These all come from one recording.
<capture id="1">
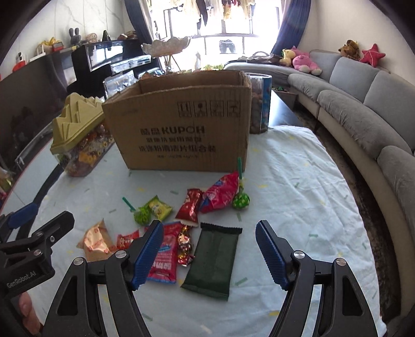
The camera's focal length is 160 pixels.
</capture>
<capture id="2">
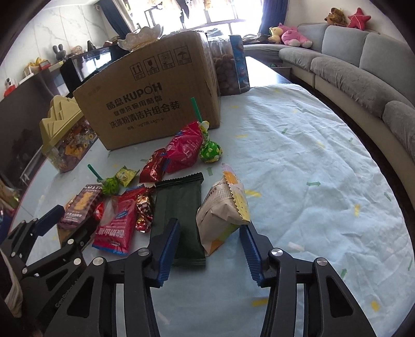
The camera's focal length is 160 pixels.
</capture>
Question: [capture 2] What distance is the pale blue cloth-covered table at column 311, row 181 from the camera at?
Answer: 13.6cm

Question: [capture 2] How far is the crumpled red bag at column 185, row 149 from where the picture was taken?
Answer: 16.6cm

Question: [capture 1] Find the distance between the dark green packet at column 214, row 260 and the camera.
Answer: 16.3cm

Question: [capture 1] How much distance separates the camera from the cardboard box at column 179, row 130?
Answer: 22.0cm

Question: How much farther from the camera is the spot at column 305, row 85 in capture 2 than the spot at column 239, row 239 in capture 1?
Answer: 92.1cm

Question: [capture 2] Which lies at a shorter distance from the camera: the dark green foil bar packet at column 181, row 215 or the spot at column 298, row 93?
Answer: The dark green foil bar packet at column 181, row 215

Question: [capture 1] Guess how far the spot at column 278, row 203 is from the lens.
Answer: 22.3cm

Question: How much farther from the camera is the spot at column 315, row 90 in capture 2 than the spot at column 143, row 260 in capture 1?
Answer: 83.1cm

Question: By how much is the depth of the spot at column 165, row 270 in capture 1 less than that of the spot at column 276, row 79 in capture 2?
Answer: 21.5cm

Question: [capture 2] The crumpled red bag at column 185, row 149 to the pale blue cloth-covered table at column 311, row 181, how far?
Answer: 13.4cm

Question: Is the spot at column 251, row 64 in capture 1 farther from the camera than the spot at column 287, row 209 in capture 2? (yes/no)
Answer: Yes

